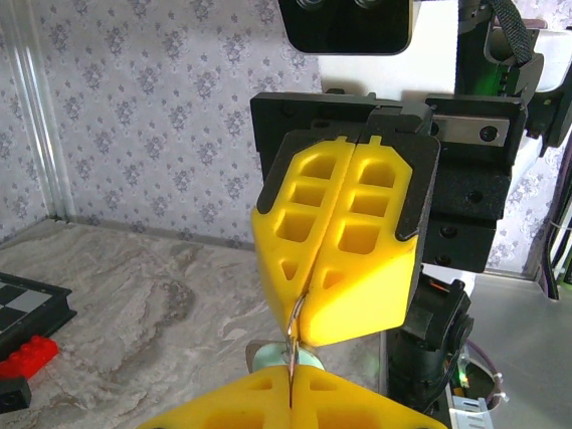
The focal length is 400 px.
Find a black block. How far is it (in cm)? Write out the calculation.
Location: (9, 394)
Opposite edges: (6, 378), (13, 410)
Apparent size = √((13 − 6)² + (410 − 378)²) = 33 px
Real size ≈ 3.6 cm
Distance from the camera = focal length × real size / apparent size = 400 × 3.6 / 33 = 43.6 cm
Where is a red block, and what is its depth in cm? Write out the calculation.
Location: (24, 362)
Opposite edges: (18, 351), (35, 372)
Apparent size = √((35 − 18)² + (372 − 351)²) = 27 px
Real size ≈ 3.4 cm
Distance from the camera = focal length × real size / apparent size = 400 × 3.4 / 27 = 50.4 cm
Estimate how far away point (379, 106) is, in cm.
14.1
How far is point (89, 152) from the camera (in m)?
0.843
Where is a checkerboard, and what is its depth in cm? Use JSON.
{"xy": [2, 308], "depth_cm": 52.0}
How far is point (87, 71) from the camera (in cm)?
76.3
